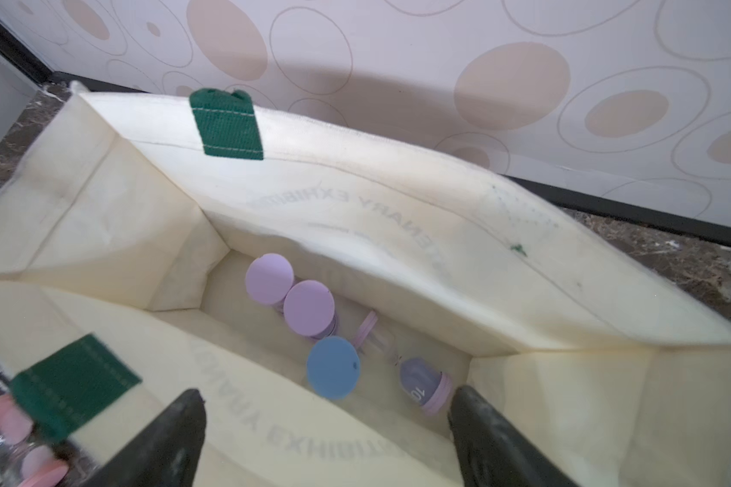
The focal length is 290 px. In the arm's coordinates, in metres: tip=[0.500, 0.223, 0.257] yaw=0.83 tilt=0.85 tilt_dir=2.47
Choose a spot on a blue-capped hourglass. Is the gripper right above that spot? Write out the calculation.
Blue-capped hourglass: at (333, 373)
Spot straight below the gripper: (343, 381)
Error right in the image ≈ -0.008 m
Error up in the image ≈ 0.005 m
Image right, in the arm's axes = (cos(yaw), sin(yaw)) = (cos(0.83), sin(0.83)) = (0.675, 0.738)
Image up, in the arm's axes = (-sin(yaw), cos(yaw)) = (-0.738, 0.675)
Move = error right × image right + error up × image up = -0.008 × (0.675, 0.738) + 0.005 × (-0.738, 0.675) = (-0.009, -0.003) m
New position = tip + move = (0.500, 0.223) + (-0.009, -0.003) = (0.491, 0.220) m
Length of the move = √((-0.009)² + (-0.003)²) = 0.009 m
Lined up (within 0.02 m)? 0.009 < 0.02, so yes
